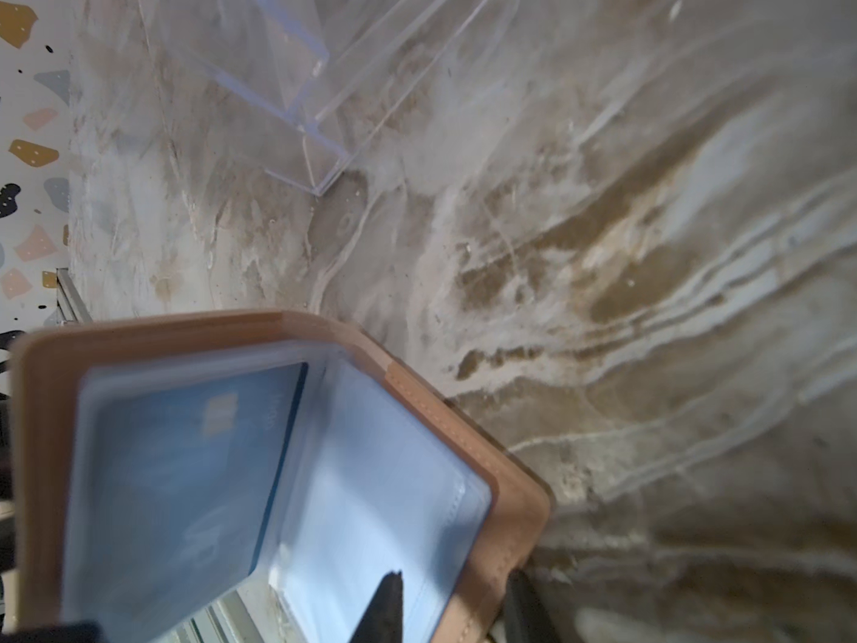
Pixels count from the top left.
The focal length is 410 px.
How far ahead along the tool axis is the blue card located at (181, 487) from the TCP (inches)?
0.9 in
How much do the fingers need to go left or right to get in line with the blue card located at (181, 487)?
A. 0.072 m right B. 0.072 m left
B
